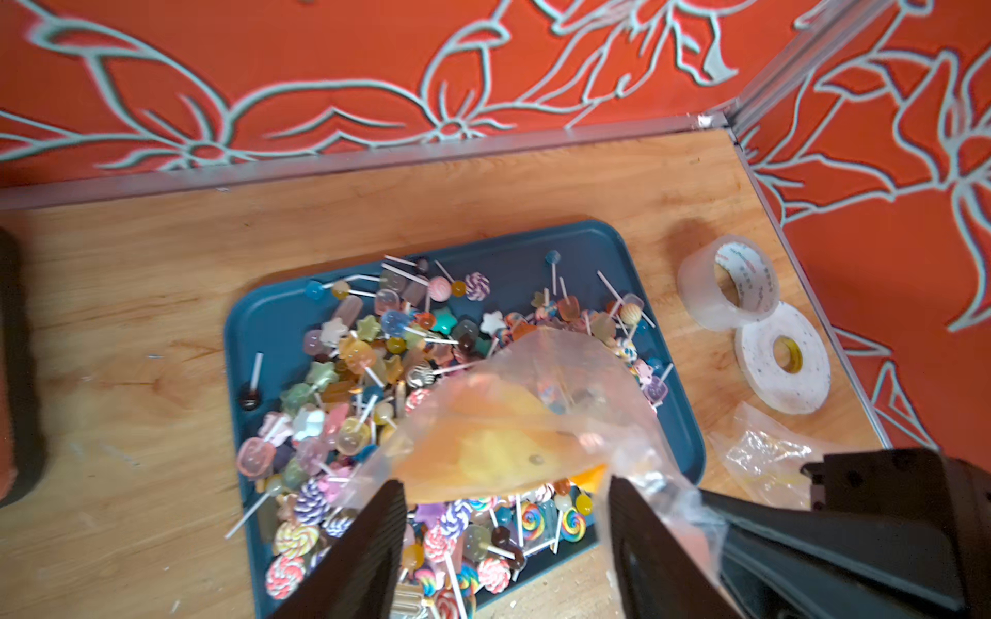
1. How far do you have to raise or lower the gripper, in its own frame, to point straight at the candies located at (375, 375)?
0.087 metres down
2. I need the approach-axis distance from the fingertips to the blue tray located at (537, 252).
0.287 metres
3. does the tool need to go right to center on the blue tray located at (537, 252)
yes
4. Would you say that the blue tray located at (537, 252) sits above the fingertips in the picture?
yes
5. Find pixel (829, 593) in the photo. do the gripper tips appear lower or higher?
higher
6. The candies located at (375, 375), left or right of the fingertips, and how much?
0.100 metres left
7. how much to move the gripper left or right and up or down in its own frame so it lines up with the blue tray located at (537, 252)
0.038 metres right / 0.037 metres down
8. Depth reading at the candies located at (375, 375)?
0.276 metres
